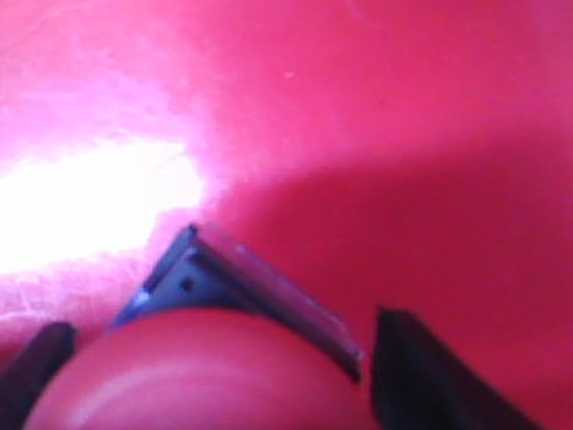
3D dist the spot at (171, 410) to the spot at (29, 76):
0.119 m.
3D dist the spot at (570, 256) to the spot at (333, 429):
0.115 m.
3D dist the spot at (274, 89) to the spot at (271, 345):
0.103 m.
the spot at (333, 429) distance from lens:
0.084 m.
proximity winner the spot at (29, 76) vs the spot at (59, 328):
The spot at (59, 328).
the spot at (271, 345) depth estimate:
0.084 m.
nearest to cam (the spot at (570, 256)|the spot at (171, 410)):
The spot at (171, 410).
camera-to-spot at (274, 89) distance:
0.179 m.
